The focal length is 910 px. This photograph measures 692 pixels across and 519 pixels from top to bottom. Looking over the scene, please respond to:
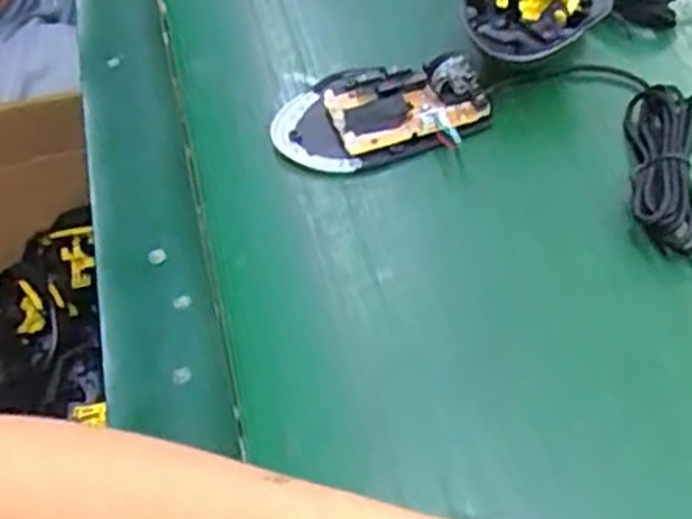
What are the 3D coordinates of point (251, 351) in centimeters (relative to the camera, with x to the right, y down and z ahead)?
(-4.0, 3.9, 39.2)

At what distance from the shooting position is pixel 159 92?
50.8cm

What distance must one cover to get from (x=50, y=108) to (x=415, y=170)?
397mm

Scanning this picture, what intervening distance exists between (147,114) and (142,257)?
0.100 metres

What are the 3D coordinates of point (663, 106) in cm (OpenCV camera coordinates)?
(15.9, -7.6, 44.6)

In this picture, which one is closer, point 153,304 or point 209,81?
point 153,304

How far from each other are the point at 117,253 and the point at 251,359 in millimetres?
86

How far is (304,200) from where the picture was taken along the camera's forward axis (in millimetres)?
440

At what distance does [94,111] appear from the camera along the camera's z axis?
0.497 metres

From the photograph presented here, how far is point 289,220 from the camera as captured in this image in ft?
1.420

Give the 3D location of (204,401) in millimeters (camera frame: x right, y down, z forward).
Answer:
(-57, 58, 377)

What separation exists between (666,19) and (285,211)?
0.242 metres

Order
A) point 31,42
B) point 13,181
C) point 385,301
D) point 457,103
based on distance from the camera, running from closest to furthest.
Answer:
point 385,301 → point 457,103 → point 13,181 → point 31,42

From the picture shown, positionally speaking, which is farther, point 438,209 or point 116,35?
point 116,35

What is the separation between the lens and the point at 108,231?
0.427m

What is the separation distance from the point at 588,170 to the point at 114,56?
0.909ft

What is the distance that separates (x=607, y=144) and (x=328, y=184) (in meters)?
0.143

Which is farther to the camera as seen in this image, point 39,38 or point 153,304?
point 39,38

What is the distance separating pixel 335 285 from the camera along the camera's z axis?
402mm

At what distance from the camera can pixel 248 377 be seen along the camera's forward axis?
15.17 inches

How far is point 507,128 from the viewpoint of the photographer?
460mm

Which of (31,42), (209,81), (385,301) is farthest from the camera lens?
(31,42)

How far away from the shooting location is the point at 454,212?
1.412 feet
